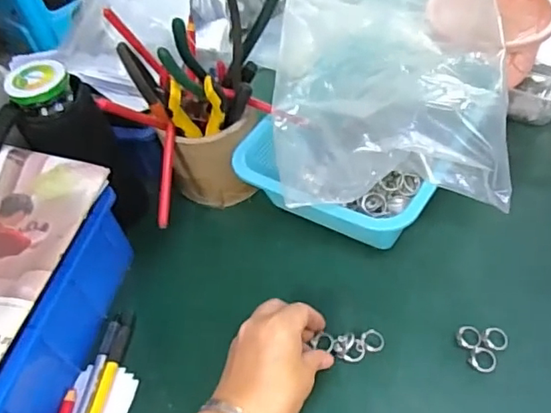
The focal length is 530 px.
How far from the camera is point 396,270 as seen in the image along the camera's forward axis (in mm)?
489

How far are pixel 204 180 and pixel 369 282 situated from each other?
7.78 inches

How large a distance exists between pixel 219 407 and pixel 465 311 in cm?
22.5

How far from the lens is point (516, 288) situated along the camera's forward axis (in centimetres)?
45.1

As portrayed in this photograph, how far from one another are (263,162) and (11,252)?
0.716 ft

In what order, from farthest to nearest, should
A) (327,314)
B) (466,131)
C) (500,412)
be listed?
(327,314) → (466,131) → (500,412)

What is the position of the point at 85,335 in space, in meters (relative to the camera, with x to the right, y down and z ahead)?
(-0.160, 0.112, 0.487)

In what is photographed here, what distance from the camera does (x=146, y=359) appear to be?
18.99 inches

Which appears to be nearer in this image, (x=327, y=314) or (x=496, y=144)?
(x=496, y=144)

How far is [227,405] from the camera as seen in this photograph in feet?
1.19

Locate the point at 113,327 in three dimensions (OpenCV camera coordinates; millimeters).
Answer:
(-141, 110, 502)

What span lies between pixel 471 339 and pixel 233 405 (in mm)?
205

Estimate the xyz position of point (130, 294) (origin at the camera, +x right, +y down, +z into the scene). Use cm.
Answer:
(-13.3, 8.4, 53.2)

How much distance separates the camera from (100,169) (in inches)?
18.53

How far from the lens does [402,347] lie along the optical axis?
17.37 inches

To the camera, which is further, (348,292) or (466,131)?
(348,292)

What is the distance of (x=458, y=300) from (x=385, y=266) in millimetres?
76

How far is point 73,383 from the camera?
0.47 meters

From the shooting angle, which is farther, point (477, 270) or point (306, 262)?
point (306, 262)

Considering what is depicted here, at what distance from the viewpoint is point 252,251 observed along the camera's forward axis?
0.55 m

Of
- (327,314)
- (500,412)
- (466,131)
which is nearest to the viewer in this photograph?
(500,412)

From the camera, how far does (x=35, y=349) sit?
1.396 feet

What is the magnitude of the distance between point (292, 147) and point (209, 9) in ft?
0.75
